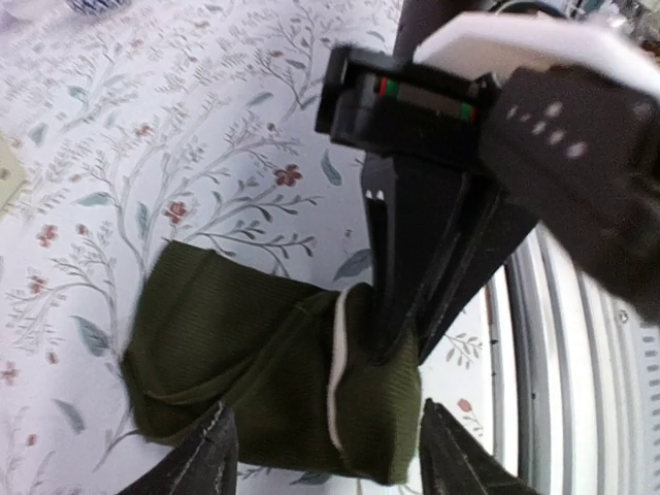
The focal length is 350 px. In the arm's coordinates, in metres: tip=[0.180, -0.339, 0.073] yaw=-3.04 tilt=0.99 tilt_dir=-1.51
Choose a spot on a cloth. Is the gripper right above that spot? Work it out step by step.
Cloth: pixel (228, 332)
Spot straight below the gripper: (320, 425)
Gap right in the image ~ -0.045 m
Gap up in the image ~ 0.043 m
Image right, in the arm's axes = (cos(yaw), sin(yaw)) = (cos(-3.04), sin(-3.04)) = (-0.995, -0.101)
Image up, in the arm's axes = (-sin(yaw), cos(yaw)) = (0.101, -0.995)
Move = gap right * image right + gap up * image up = -0.045 * (-0.995, -0.101) + 0.043 * (0.101, -0.995) = (0.049, -0.038) m
Goal = tip + move = (0.180, -0.339) + (0.049, -0.038) = (0.229, -0.377) m
Distance to move = sqrt(0.049**2 + (-0.038)**2) = 0.062 m
Lined up (within 0.02 m)? 0.062 >= 0.02, so no
